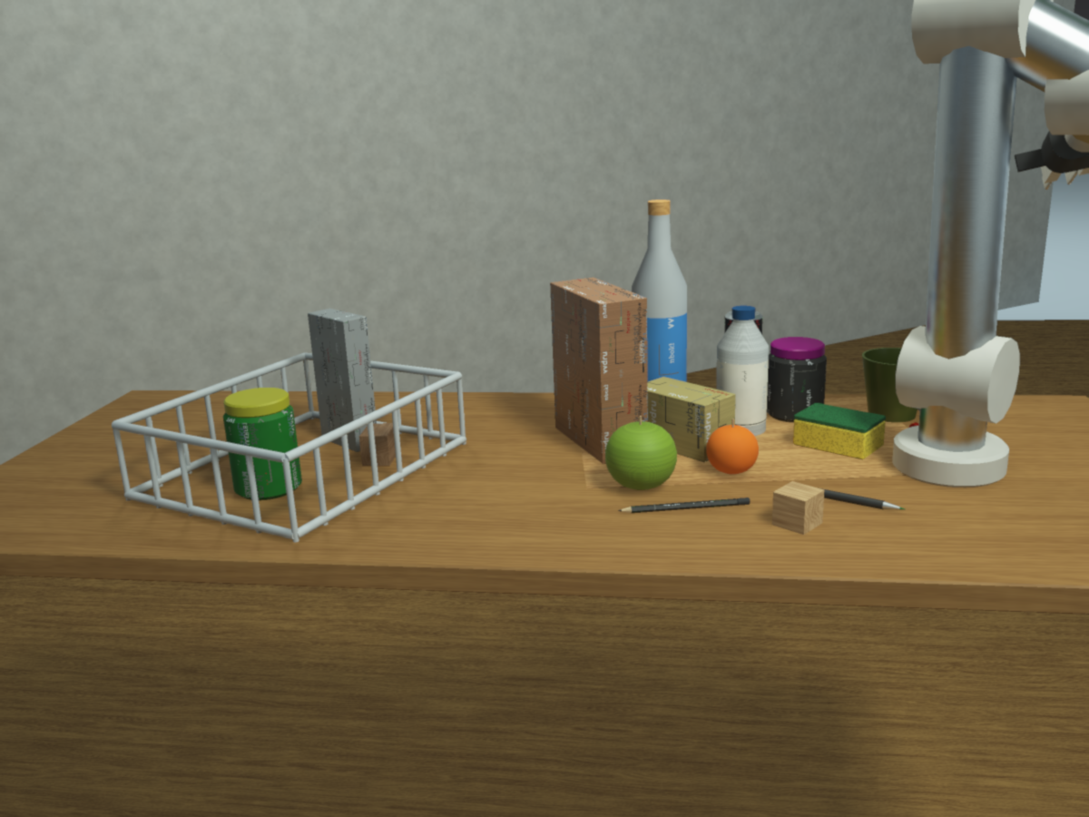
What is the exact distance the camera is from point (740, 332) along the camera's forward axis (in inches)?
50.76

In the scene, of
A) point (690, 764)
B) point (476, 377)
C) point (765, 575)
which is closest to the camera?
point (765, 575)

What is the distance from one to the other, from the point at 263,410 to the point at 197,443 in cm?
8.5

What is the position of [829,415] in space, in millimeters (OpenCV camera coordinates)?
(364, 9, 1265)

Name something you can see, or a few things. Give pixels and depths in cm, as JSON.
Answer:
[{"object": "bottle", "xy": [744, 369], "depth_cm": 128.9}]

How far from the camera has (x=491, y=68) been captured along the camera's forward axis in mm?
3978

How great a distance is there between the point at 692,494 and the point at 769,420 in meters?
0.281

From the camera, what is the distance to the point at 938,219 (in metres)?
1.078

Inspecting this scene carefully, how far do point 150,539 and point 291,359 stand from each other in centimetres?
39.0

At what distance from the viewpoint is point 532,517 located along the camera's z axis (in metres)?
1.103

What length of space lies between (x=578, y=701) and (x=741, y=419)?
1240 millimetres

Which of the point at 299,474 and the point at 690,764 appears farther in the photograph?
the point at 690,764

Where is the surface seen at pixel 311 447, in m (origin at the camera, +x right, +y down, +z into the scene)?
(-0.250, 0.042, 1.066)

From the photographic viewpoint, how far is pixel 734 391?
51.27 inches

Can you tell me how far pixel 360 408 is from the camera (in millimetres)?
1310

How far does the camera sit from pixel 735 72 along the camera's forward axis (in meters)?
4.530

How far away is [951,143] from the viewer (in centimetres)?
103.9

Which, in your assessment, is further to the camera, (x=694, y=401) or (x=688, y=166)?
(x=688, y=166)
